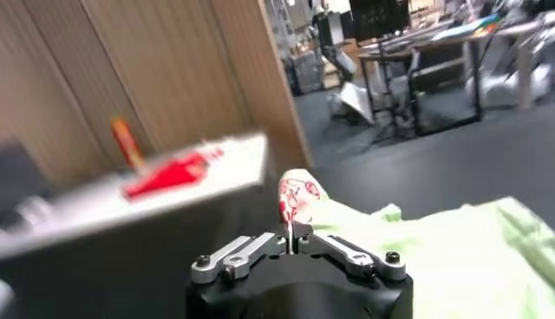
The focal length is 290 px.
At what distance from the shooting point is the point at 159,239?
54.5 centimetres

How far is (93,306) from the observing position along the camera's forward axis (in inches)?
16.53

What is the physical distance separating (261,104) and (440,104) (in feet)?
8.64

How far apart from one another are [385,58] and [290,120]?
1.60 meters

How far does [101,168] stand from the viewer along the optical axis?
138.8 centimetres

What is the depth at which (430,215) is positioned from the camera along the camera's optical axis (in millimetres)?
375

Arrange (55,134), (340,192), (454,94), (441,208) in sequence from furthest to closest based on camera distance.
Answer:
(454,94) → (55,134) → (340,192) → (441,208)

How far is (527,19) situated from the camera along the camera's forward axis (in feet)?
4.72

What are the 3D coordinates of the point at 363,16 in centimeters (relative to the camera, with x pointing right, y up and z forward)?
(61.7, 104.1, 203.7)

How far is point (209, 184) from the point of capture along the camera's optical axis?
2.423 feet

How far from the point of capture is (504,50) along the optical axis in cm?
259.7

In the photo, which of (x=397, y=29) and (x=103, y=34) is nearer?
(x=103, y=34)

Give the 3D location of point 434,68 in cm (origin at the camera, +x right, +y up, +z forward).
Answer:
(198.5, 117.9, 359.7)

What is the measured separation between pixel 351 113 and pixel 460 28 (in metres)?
1.80

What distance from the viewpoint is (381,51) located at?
6.914 ft

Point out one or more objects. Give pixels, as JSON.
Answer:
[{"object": "shirt", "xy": [451, 252]}]

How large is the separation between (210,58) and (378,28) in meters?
1.34

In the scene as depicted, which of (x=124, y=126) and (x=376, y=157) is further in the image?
(x=124, y=126)
